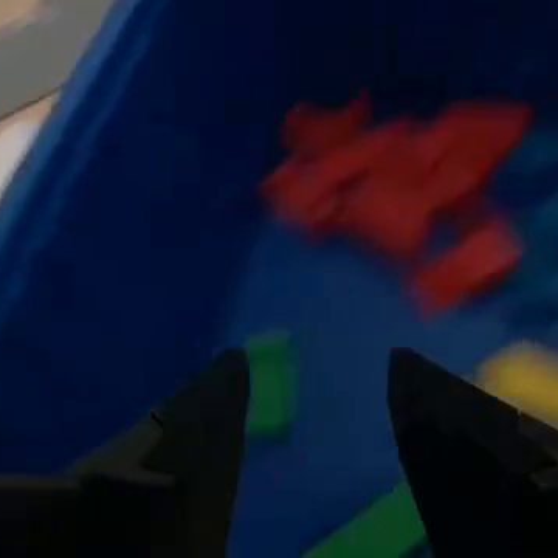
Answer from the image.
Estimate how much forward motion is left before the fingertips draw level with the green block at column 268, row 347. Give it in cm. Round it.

22 cm

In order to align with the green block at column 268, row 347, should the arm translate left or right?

left

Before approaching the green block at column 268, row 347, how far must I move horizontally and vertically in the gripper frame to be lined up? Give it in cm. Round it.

left by 2 cm and down by 11 cm

